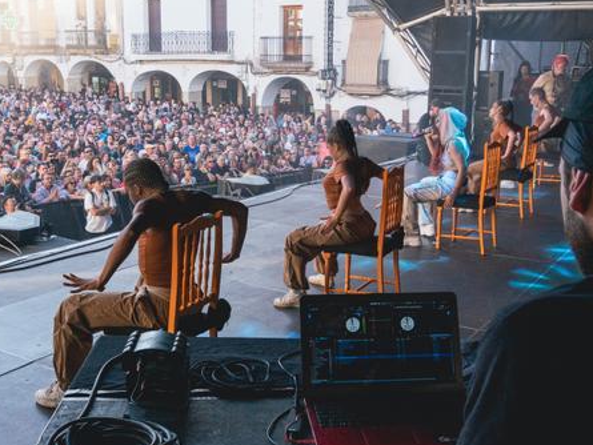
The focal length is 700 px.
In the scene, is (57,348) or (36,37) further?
(36,37)

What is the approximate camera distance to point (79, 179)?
35.6 ft

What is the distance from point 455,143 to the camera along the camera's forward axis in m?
5.96

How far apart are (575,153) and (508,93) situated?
1227 centimetres

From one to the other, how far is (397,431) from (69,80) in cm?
2929

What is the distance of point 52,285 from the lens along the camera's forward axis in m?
5.51

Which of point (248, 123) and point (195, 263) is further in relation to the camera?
point (248, 123)

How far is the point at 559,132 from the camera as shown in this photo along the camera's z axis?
1.05 m

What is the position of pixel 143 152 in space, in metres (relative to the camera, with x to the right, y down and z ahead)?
(-3.10, -1.41, 14.09)

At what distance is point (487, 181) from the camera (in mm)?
5997

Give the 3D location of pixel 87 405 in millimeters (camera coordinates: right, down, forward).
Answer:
(-499, 436, 1661)

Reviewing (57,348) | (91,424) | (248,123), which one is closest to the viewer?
(91,424)

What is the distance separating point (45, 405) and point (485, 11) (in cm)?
792

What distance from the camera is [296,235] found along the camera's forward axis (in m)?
4.62

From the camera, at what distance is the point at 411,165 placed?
11102mm

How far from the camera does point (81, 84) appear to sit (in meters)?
29.7

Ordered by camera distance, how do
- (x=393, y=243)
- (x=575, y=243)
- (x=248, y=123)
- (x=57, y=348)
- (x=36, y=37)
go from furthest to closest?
(x=36, y=37)
(x=248, y=123)
(x=393, y=243)
(x=57, y=348)
(x=575, y=243)

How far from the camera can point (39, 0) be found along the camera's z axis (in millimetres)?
29432

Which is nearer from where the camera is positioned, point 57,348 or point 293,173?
point 57,348

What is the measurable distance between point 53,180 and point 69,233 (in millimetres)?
2037

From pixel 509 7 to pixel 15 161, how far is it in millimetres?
7947

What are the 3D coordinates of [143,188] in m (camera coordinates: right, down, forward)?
(-0.76, -0.17, 3.45)

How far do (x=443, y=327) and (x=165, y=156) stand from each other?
1245 cm
